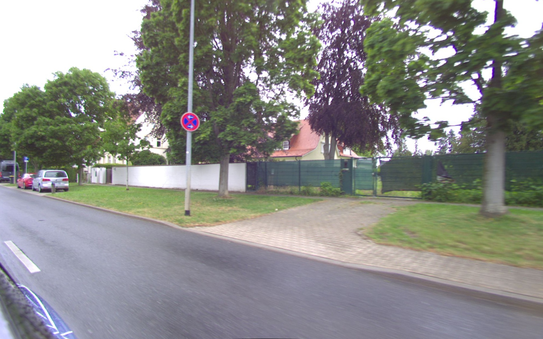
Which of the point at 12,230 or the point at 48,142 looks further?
the point at 48,142

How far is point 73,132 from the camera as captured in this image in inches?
948

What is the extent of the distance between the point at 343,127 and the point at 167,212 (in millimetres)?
23823

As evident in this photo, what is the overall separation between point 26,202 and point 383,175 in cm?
1855

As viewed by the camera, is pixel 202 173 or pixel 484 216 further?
pixel 202 173

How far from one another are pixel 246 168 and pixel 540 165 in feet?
45.7

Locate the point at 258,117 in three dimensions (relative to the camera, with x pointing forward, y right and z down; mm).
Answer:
(10881, -361, -1905)

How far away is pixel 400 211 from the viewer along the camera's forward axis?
8670 mm

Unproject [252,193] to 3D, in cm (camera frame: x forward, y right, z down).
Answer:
(1819, -96, 155)

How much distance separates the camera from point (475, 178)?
10.6 m

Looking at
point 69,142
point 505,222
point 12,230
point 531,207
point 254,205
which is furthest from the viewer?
point 69,142

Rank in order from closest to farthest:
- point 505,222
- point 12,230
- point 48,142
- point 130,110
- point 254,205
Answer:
point 505,222 < point 12,230 < point 254,205 < point 130,110 < point 48,142

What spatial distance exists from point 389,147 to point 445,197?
20.4 meters

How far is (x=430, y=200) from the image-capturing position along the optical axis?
1117cm

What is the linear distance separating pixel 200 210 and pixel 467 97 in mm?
8640

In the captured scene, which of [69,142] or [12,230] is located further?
[69,142]

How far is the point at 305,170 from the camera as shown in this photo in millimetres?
15576

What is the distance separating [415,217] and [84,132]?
1067 inches

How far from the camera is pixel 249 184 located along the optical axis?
18361 mm

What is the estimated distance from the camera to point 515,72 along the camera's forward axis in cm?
474

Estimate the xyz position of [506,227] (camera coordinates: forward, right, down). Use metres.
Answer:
(5.91, 5.01, 1.21)

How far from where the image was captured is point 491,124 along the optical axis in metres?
6.80

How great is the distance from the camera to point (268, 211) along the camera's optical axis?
10.0 meters
